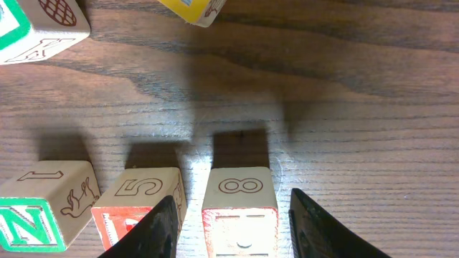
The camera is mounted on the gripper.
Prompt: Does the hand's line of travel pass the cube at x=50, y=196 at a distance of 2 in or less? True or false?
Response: false

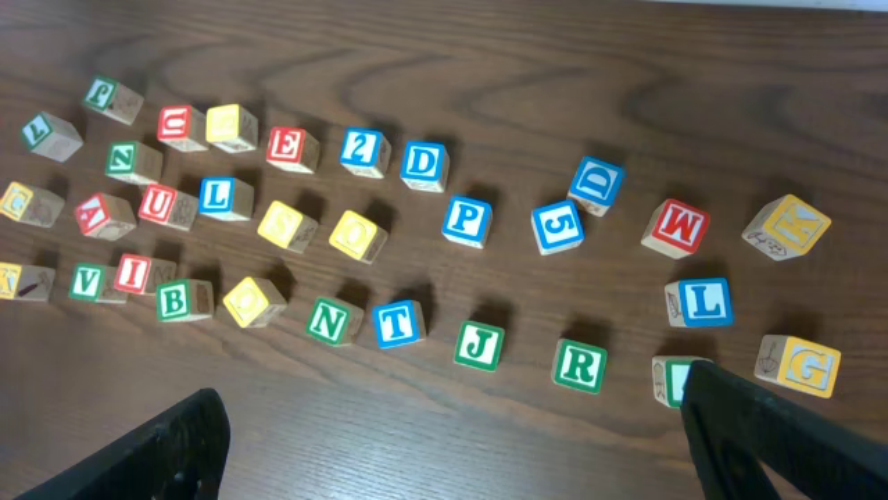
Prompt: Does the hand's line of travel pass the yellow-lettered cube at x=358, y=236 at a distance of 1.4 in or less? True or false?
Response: false

